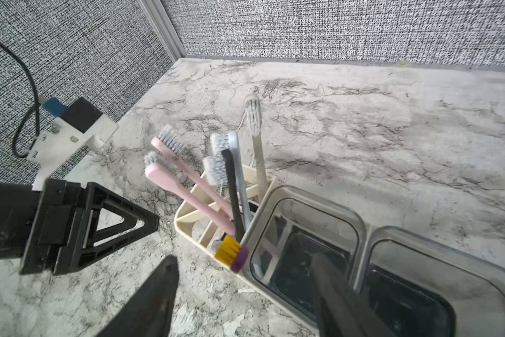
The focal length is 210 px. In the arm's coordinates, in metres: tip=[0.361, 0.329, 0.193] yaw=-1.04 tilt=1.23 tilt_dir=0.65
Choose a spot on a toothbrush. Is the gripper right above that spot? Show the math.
Toothbrush: pixel (153, 173)
Spot straight below the gripper: (297, 320)
Offset right in the image ≈ -0.054 m
Offset up in the image ≈ 0.049 m
Image right, in the arm's axes = (cos(yaw), sin(yaw)) = (cos(-1.04), sin(-1.04)) = (0.506, -0.862)
Image up, in the arm's axes = (-sin(yaw), cos(yaw)) = (0.862, 0.506)
Move = offset right × image right + offset up × image up = -0.054 × (0.506, -0.862) + 0.049 × (0.862, 0.506) = (0.015, 0.071) m
Goal = tip + move = (0.361, 0.329) + (0.015, 0.071) = (0.376, 0.400) m
Length of the move = √(0.015² + 0.071²) = 0.073 m
Lined up (within 0.02 m)? 0.073 ≥ 0.02, so no
